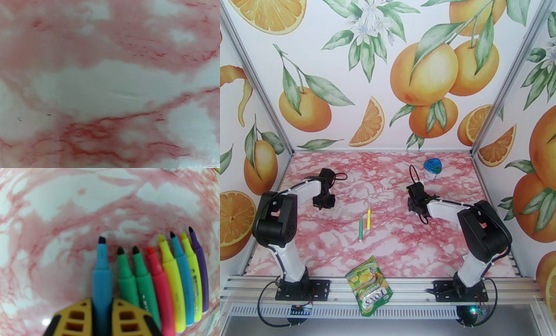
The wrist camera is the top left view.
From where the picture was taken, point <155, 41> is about 2.9 inches away.
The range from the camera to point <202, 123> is 3.0 inches.
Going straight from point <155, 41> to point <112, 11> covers 0.7 inches.
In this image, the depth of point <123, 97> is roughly 3.1 inches.
